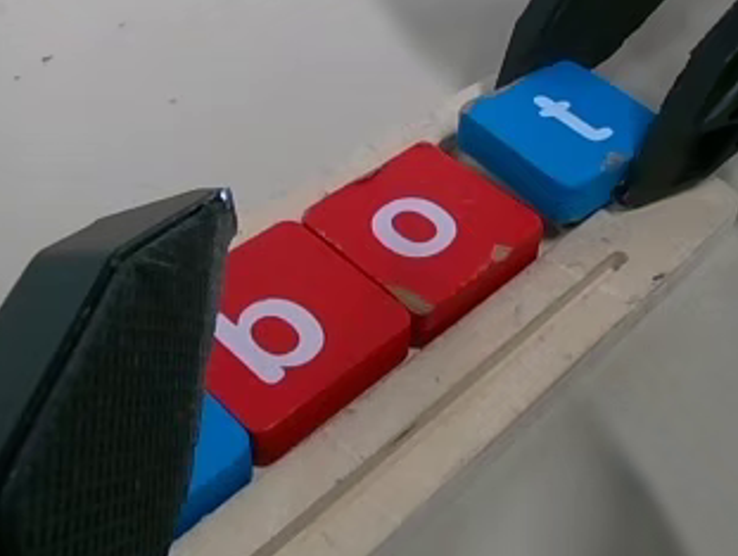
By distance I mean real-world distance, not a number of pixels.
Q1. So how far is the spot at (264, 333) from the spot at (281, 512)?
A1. 27mm

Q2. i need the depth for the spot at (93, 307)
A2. 75mm

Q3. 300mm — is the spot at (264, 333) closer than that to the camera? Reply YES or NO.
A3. YES

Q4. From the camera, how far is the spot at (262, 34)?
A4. 218mm

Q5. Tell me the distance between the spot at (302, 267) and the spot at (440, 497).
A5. 43mm

